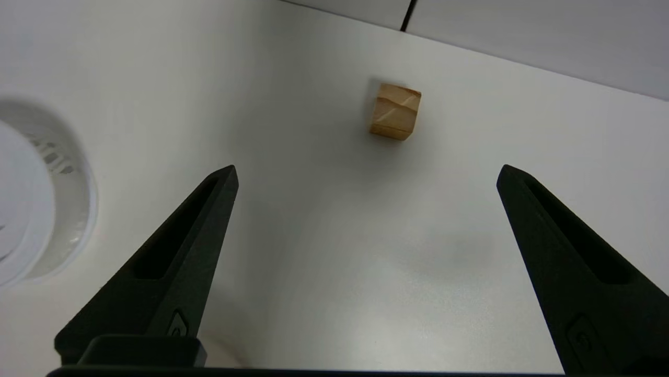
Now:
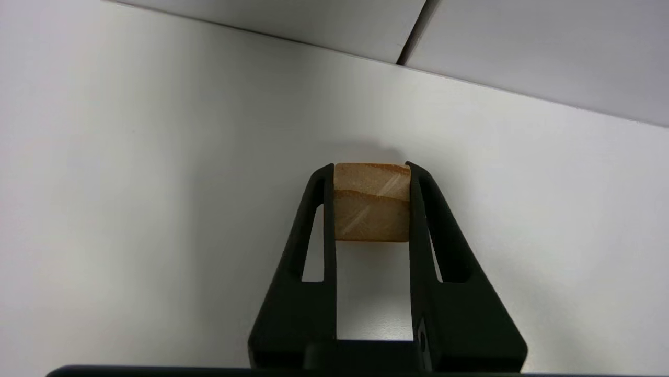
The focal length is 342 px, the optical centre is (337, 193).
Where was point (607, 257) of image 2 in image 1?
[534, 167]
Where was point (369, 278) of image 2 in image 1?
[378, 170]
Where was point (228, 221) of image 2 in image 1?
[291, 130]
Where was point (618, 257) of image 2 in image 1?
[542, 168]
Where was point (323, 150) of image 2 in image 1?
[352, 89]
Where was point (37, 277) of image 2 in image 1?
[177, 157]
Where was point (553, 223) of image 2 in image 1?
[500, 144]
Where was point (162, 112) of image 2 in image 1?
[252, 61]
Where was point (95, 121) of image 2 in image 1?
[211, 65]
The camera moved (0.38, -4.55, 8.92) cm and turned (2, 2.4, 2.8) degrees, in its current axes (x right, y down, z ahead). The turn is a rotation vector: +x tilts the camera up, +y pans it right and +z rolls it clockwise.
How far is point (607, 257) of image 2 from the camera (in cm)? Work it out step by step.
Same point in image 1: (534, 167)
Lens distortion: small
Corrected for the turn = (534, 167) rotated by (-2, -2.4, -2.8) degrees = (514, 170)
Parallax in x = 514 − 607 = -93 px
Pixels from centre = 514 − 337 = 177 px
Depth = (focal length × move right − pixels from centre × move ahead) / parallax = (342 × 0.38 − 177 × 8.92) / (-93) = (129.96 − 1578.84) / (-93) = -1448.88 / (-93) = 15.6 cm
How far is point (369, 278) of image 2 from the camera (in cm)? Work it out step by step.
Same point in image 1: (378, 170)
Lens distortion: small
Corrected for the turn = (378, 170) rotated by (-2, -2.4, -2.8) degrees = (363, 180)
Parallax in y = 180 − 278 = -98 px
Pixels from centre = 180 − 193 = -13 px
Depth = (focal length × move down − pixels from centre × move ahead) / parallax = (342 × (-4.55) − (-13) × 8.92) / (-98) = (-1556.1 − (-115.96)) / (-98) = -1440.14 / (-98) = 14.7 cm
